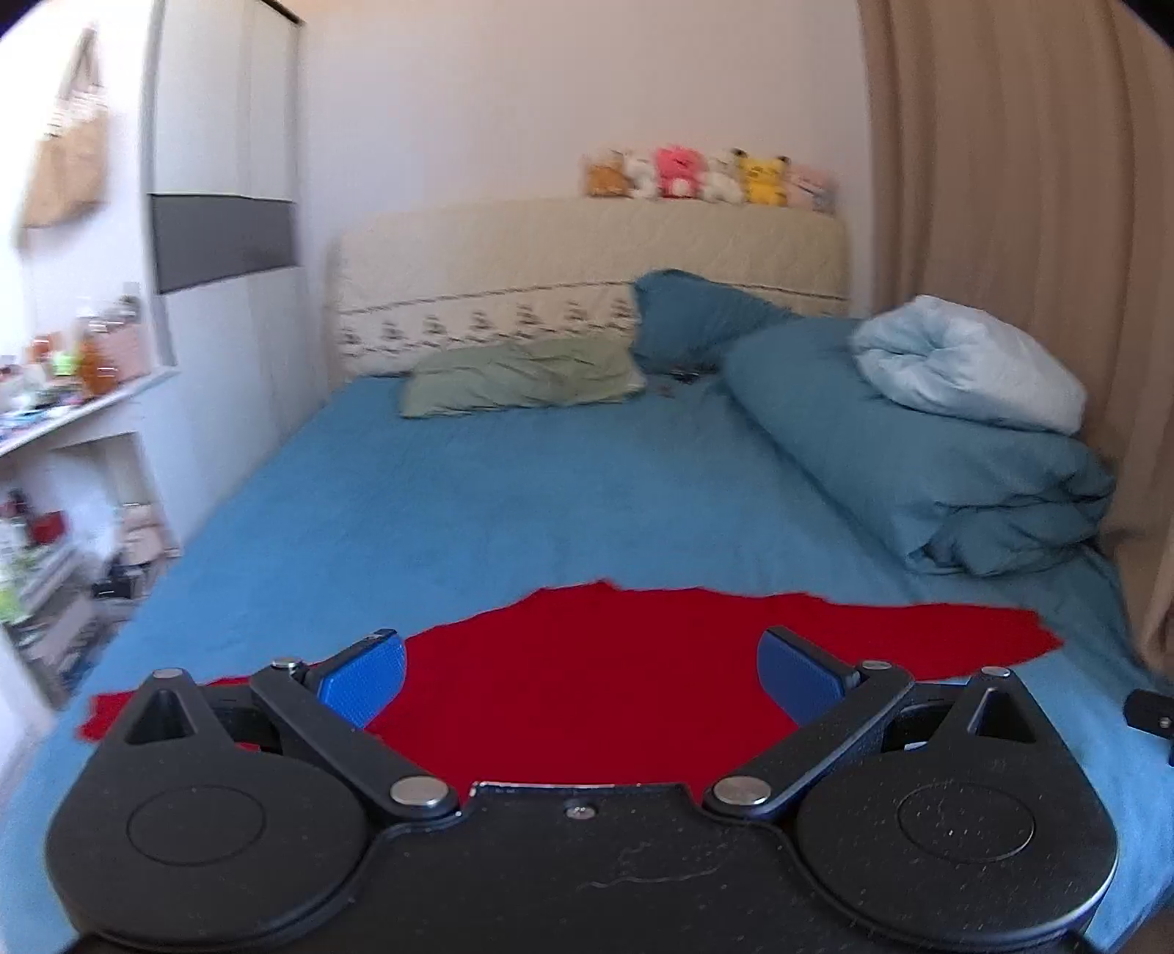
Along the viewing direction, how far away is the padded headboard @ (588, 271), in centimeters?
About 160.0 centimeters
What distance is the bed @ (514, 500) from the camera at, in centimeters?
About 95.5 centimeters
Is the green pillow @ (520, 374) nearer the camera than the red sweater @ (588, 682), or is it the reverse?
The red sweater
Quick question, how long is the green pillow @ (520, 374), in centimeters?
About 63.0 centimeters
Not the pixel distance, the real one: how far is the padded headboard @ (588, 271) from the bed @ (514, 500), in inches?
About 38.6 inches
